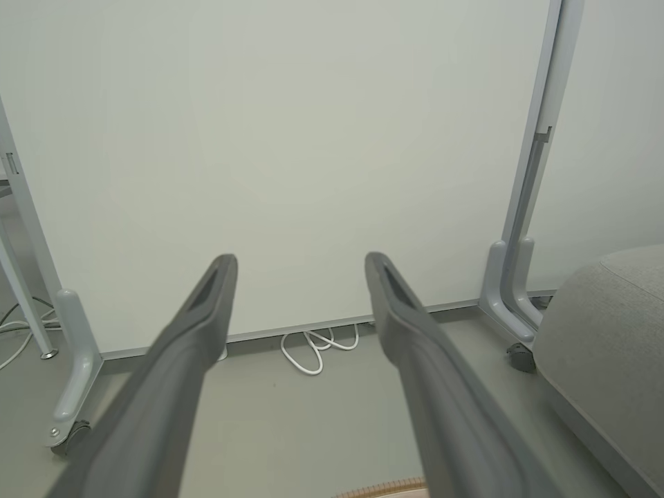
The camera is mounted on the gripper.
how far away is the partition panel at column 283, row 137 from the camera in this shot
(in inches) A rough figure will do.
Answer:
24 inches.
Depth ordering question: point column 454, row 261 in front of point column 318, row 162 relative to the camera? True or false?
Answer:
False.
What's the z-distance of point column 61, row 214 from the camera (inches)? A rough figure will do.
Answer:
22 inches.
How far from the camera would you say point column 310, row 85 is (inches)? A rough figure will do.
Answer:
23 inches.
So is point column 499, row 104 further from the camera than 20 inches, would you say? True or false?
Answer:
True.
Which object has the greater depth, point column 77, row 259 or point column 582, row 258?
Answer:
Point column 582, row 258.
how far away is point column 318, row 162 from point column 61, row 214
(in inches) A rough figure will do.
Answer:
19 inches.
